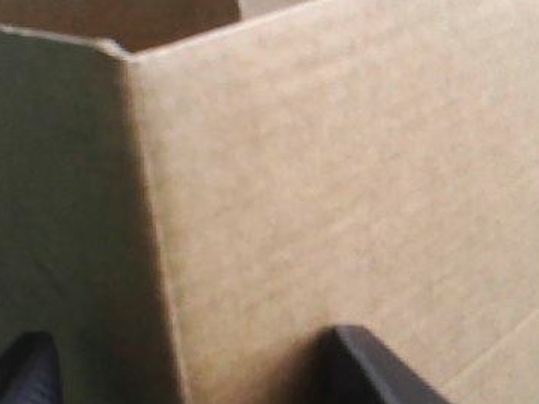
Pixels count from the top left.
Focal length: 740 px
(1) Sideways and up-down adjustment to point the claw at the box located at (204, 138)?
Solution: Right: 0.1 cm, then up: 4.4 cm.
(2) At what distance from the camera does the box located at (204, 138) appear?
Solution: About 9.4 cm.
